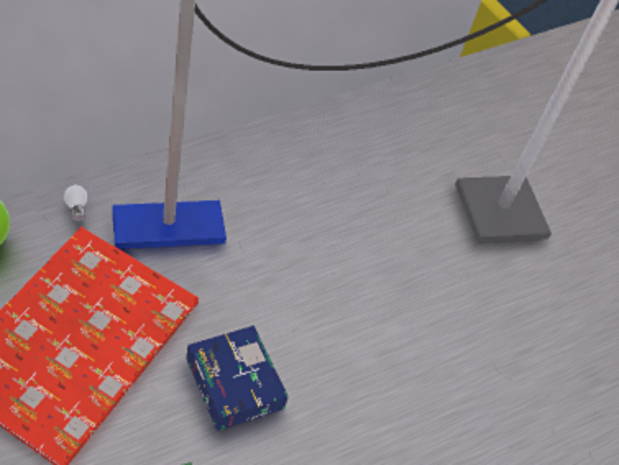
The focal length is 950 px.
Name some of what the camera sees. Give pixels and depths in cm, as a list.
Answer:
- book (69, 345): 94.6 cm
- box (235, 377): 94.0 cm

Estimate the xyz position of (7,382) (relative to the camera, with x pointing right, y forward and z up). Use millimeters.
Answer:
(-296, 909, -148)

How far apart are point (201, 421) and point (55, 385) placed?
148mm

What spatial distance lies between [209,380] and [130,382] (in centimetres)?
7.9

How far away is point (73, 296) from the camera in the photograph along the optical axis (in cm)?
98.1

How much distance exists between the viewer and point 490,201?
115.7cm

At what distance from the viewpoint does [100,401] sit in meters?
0.92

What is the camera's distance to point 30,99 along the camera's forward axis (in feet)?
4.41

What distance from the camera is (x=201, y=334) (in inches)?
39.17

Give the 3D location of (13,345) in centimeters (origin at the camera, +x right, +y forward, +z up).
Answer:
(-29.7, 93.4, -11.6)

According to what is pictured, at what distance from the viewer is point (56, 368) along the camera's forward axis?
92.8 cm

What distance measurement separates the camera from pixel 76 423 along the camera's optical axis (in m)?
0.90

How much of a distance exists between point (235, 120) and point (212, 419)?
80.1 cm

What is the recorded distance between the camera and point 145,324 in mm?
977
